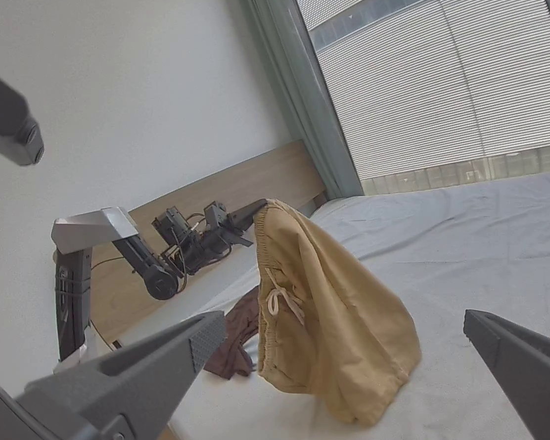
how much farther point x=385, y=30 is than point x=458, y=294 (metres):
0.57
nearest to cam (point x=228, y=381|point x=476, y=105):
point x=228, y=381
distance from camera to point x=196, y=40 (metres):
1.30
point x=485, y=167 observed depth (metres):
1.05
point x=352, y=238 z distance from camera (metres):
1.12
